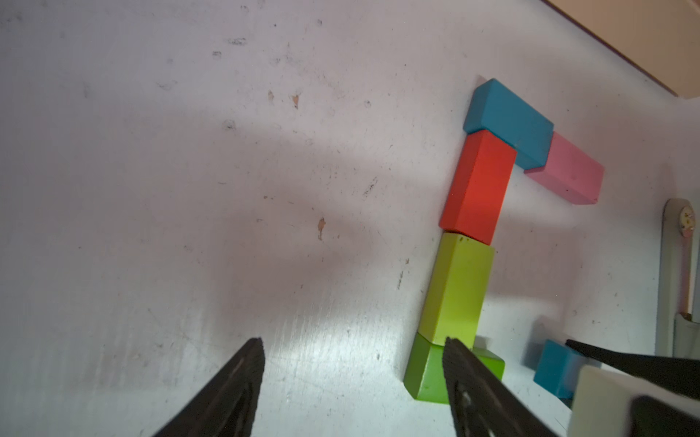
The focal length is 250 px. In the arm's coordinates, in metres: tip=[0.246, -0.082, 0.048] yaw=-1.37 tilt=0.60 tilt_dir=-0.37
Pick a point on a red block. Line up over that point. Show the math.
Red block: at (479, 187)
Spot straight below the gripper: (327, 318)
Offset right in the image ≈ 0.088 m
Offset up in the image ≈ 0.066 m
Image right, in the arm's axes = (cos(yaw), sin(yaw)) = (cos(-1.37), sin(-1.37)) = (0.199, -0.980)
Image up, in the arm's axes = (-sin(yaw), cos(yaw)) = (0.980, 0.199)
Move = offset right × image right + offset up × image up = 0.088 × (0.199, -0.980) + 0.066 × (0.980, 0.199) = (0.082, -0.073) m
Goal = tip + move = (0.246, -0.082) + (0.082, -0.073) = (0.328, -0.155) m
Distance to move = √(0.082² + (-0.073)²) = 0.110 m
Already lined up (within 0.02 m)? 0.110 ≥ 0.02, so no
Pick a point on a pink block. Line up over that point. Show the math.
Pink block: at (564, 174)
Spot straight below the gripper: (327, 318)
Offset right in the image ≈ 0.162 m
Offset up in the image ≈ 0.077 m
Image right, in the arm's axes = (cos(yaw), sin(yaw)) = (cos(-1.37), sin(-1.37)) = (0.199, -0.980)
Image up, in the arm's axes = (-sin(yaw), cos(yaw)) = (0.980, 0.199)
Move = offset right × image right + offset up × image up = 0.162 × (0.199, -0.980) + 0.077 × (0.980, 0.199) = (0.108, -0.143) m
Goal = tip + move = (0.246, -0.082) + (0.108, -0.143) = (0.354, -0.225) m
Distance to move = √(0.108² + (-0.143)²) = 0.179 m
Already lined up (within 0.02 m)? 0.179 ≥ 0.02, so no
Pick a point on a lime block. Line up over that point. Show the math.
Lime block: at (456, 289)
Spot straight below the gripper: (327, 318)
Offset right in the image ≈ 0.071 m
Offset up in the image ≈ 0.011 m
Image right, in the arm's axes = (cos(yaw), sin(yaw)) = (cos(-1.37), sin(-1.37)) = (0.199, -0.980)
Image up, in the arm's axes = (-sin(yaw), cos(yaw)) = (0.980, 0.199)
Move = offset right × image right + offset up × image up = 0.071 × (0.199, -0.980) + 0.011 × (0.980, 0.199) = (0.025, -0.067) m
Goal = tip + move = (0.246, -0.082) + (0.025, -0.067) = (0.271, -0.149) m
Distance to move = √(0.025² + (-0.067)²) = 0.072 m
Already lined up (within 0.02 m)? 0.072 ≥ 0.02, so no
